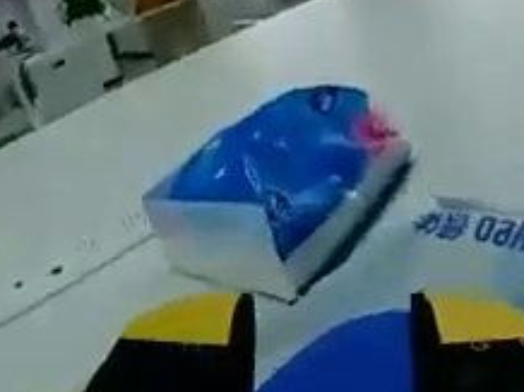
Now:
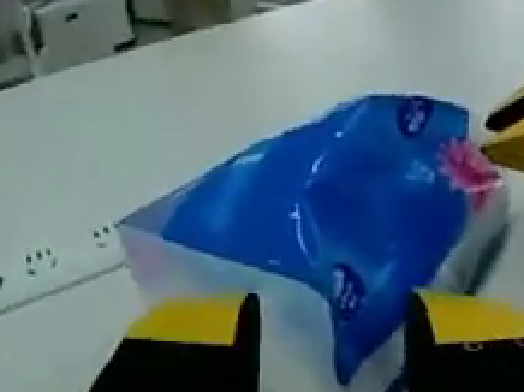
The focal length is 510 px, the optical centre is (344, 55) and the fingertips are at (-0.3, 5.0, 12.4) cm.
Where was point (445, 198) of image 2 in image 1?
[350, 153]
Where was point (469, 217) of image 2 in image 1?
[371, 163]
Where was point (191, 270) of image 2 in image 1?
[196, 216]
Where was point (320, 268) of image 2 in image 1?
[261, 194]
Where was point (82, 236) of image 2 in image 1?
[114, 227]
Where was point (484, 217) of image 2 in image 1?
[383, 162]
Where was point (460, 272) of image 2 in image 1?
[366, 197]
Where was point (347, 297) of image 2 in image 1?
[279, 210]
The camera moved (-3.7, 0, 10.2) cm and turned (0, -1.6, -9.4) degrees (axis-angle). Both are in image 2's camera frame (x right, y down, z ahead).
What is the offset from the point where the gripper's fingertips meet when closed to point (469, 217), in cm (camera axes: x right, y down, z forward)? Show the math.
Same point in image 1: (371, 163)
Lens distortion: too large to triangulate
Estimated depth ≈ 19.0 cm
Right of the camera ≈ 4.9 cm
Down from the camera ≈ 6.4 cm
From the fingertips = (right, down, depth) - fingertips = (4.9, 6.4, 19.0) - (-0.3, 5.0, 12.4) = (5.2, 1.4, 6.6) cm
Between the fingers? no
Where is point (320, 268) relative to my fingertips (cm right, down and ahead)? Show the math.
Same point in image 1: (261, 194)
Lens distortion: large, but it has little effect on this depth
With the camera's turn undone = (261, 194) rotated by (0, 1.6, 9.4) degrees = (254, 179)
Shift in y = 179 - 268 = -89 px
Pixels from centre = 179 - 55 = 124 px
Depth = (focal length × move down - pixels from centre × move ahead) / shift = (510 × 0 - 124 × 10.2) / (-89) = (0 - 1264.8) / (-89) = -1264.8 / (-89) = 14.2 cm
Right of the camera ≈ -0.7 cm
Down from the camera ≈ 6.3 cm
From the fingertips = (right, down, depth) - fingertips = (-0.7, 6.3, 14.2) - (-0.3, 5.0, 12.4) = (-0.4, 1.3, 1.8) cm
Between the fingers? no
